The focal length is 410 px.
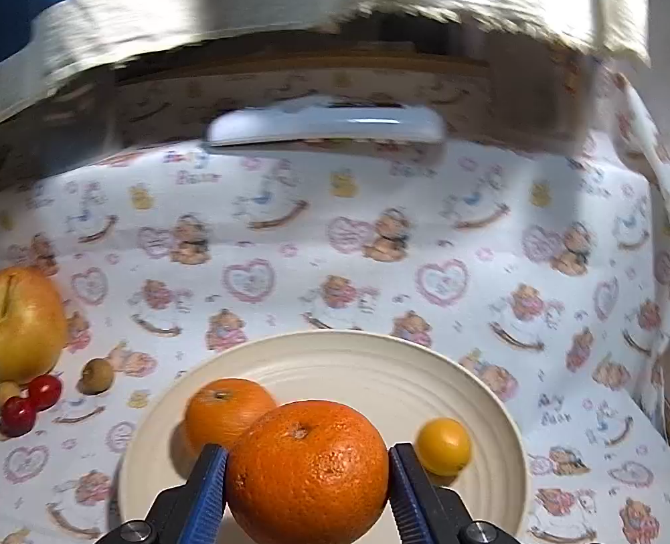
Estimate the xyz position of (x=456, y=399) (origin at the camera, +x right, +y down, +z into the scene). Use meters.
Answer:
(0.071, 0.070, 0.220)

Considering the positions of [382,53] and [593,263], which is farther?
[382,53]

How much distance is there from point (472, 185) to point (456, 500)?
204 mm

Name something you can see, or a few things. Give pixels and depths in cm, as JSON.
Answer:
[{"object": "small yellow fruit", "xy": [444, 445], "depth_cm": 17.5}, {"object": "plate", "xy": [375, 371], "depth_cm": 24.6}]

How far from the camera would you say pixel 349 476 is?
0.304 feet

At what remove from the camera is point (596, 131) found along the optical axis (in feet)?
0.968

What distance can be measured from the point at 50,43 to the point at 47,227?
0.153 m

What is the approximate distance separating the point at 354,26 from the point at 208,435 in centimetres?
49.9

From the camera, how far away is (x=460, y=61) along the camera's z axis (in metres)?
0.346

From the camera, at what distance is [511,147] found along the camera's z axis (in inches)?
9.66

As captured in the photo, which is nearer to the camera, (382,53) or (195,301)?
(195,301)

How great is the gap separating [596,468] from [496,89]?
268 mm

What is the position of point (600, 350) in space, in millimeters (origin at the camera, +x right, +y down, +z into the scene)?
(207, 51, 267)

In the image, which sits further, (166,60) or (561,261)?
(166,60)

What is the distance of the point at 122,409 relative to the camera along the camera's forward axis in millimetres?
230

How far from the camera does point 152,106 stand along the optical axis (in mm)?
333

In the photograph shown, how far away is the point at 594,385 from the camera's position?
0.271m

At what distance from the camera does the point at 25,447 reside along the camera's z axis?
0.623 ft
